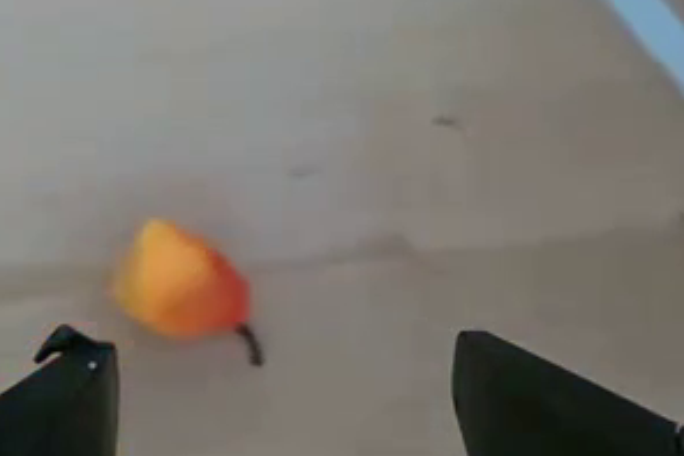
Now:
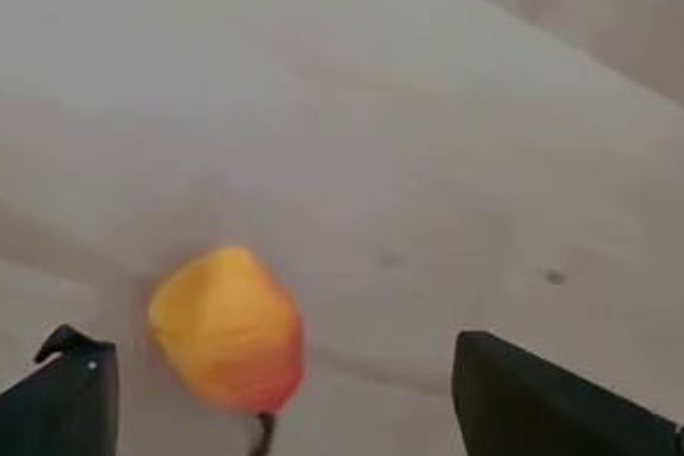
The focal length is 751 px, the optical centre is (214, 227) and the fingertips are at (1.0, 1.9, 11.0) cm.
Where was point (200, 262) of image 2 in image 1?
[134, 242]
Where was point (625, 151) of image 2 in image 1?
out of view
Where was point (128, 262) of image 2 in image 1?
[90, 262]
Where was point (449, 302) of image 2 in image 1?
[365, 182]
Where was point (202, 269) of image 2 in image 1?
[135, 247]
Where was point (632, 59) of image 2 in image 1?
out of view
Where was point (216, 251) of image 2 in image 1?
[141, 229]
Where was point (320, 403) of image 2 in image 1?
[287, 301]
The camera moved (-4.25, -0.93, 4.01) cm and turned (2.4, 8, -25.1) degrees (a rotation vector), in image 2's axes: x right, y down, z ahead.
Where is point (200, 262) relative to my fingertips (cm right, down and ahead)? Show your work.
In image 1: (134, 242)
Lens distortion: small
Corrected for the turn = (134, 242) rotated by (-2.4, -8, 25.1) degrees = (23, 214)
Disparity in x = 23 - 200 = -177 px
Pixels from centre = 23 - 214 = -191 px
Depth = (focal length · move right - pixels from centre · move ahead) / disparity = (751 · (-4.25) - (-191) · 4.01) / (-177) = (-3191.75 - (-765.91)) / (-177) = -2425.84 / (-177) = 13.7 cm
Right of the camera = (x - centre x) · depth / focal length = (200 - 214) · 13.7 / 751 = -0.3 cm
Down from the camera = (y - centre y) · depth / focal length = (262 - 227) · 13.7 / 751 = 0.6 cm
From the fingertips = (right, down, depth) - fingertips = (-0.3, 0.6, 13.7) - (1.0, 1.9, 11.0) = (-1.3, -1.3, 2.7) cm
Between the fingers? no
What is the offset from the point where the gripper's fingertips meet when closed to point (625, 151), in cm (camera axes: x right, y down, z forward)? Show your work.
In image 1: out of view, so can't triangulate
Depth by eye ≈ 19.1 cm
Right of the camera ≈ 10.6 cm
Down from the camera ≈ -1.9 cm
From the fingertips = (right, down, depth) - fingertips = (10.6, -1.9, 19.1) - (1.0, 1.9, 11.0) = (9.6, -3.8, 8.1) cm
Between the fingers? no
